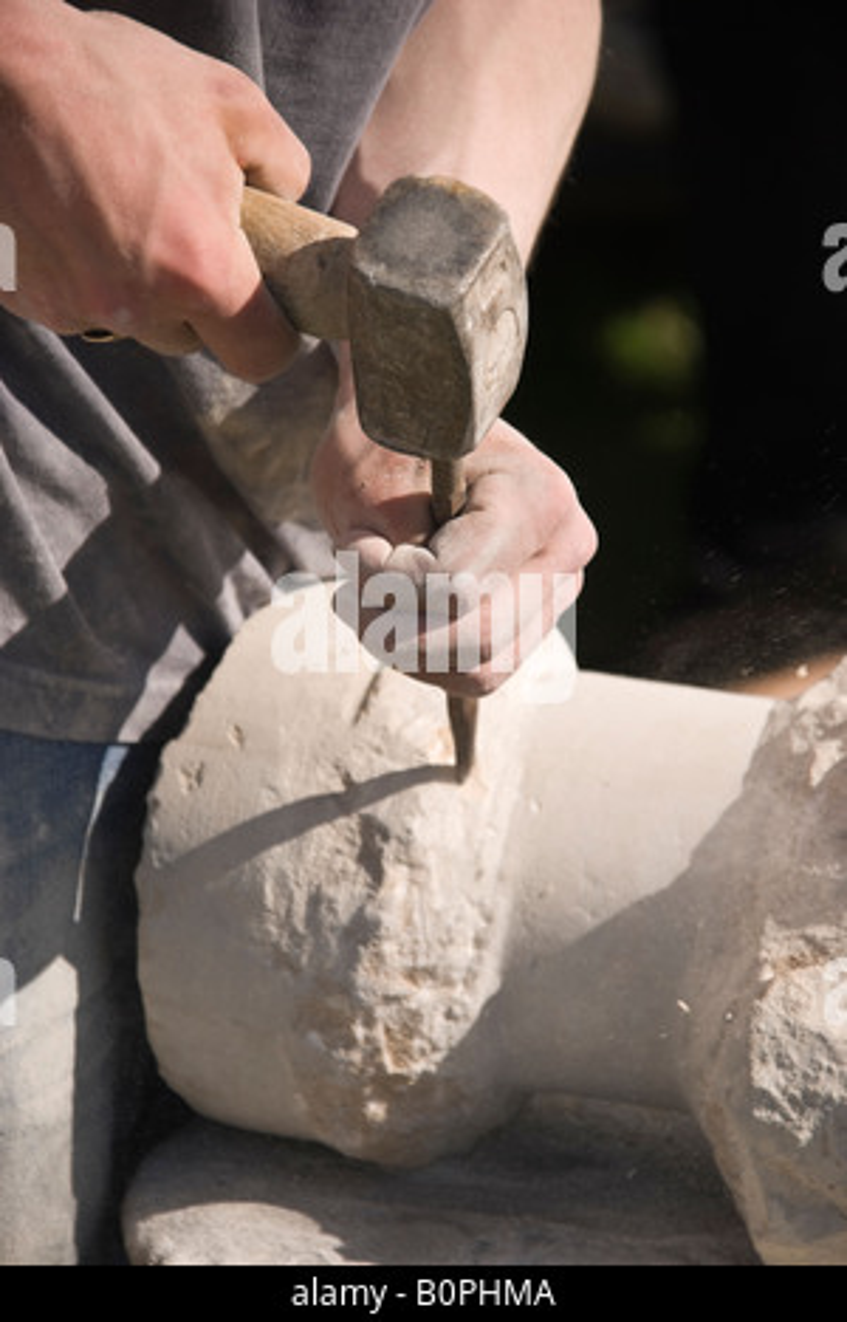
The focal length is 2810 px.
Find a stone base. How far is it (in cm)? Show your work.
Pixel: (447, 1204)
Edge pixels: (125, 1210), (724, 1193)
Apparent span = √((724 - 125)² + (1210 - 1193)²) = 599 px
True span ≈ 27.0 cm
Distance = focal length × true span / apparent span = 2810 × 27.0 / 599 = 126.7 cm
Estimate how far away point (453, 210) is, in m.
1.01
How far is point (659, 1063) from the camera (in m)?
1.22
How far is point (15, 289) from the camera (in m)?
1.08
